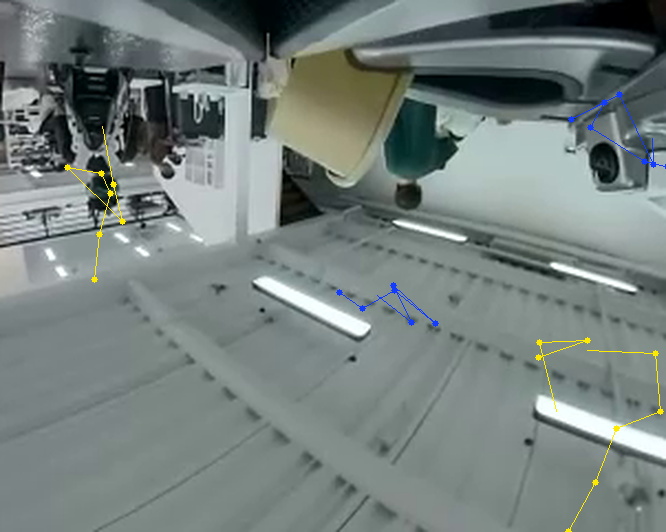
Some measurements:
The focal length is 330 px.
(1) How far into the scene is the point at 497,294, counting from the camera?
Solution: 4.49 meters.
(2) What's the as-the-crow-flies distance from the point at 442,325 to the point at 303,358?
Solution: 1.59 meters.
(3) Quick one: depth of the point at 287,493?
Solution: 1.73 meters.
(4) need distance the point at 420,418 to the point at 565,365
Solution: 1.71 meters.
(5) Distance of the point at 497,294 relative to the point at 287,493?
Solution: 3.78 meters.
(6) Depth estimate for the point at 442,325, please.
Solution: 3.59 meters.
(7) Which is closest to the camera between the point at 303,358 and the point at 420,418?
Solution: The point at 420,418.
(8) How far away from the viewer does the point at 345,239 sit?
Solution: 5.49 meters.
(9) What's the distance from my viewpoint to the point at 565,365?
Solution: 3.00 meters.
